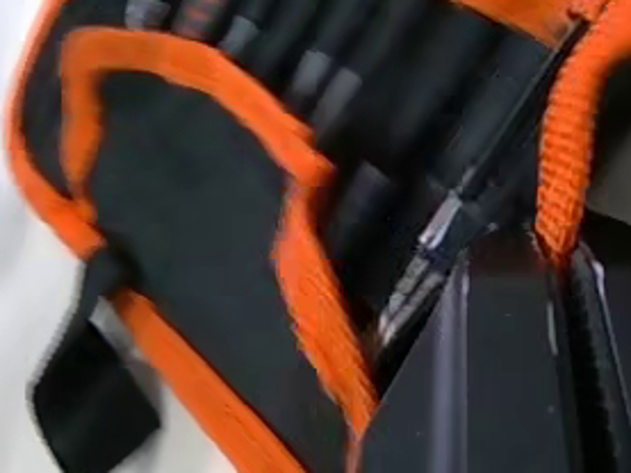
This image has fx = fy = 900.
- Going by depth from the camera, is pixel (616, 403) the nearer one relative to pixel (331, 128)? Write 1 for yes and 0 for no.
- 1
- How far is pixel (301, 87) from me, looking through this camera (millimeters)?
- 164 mm.
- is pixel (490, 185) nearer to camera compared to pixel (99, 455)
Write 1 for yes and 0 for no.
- 1
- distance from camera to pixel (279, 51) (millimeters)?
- 172 mm.
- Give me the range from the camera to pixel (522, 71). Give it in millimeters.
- 121 mm.
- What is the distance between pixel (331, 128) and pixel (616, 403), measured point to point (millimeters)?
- 99 mm.
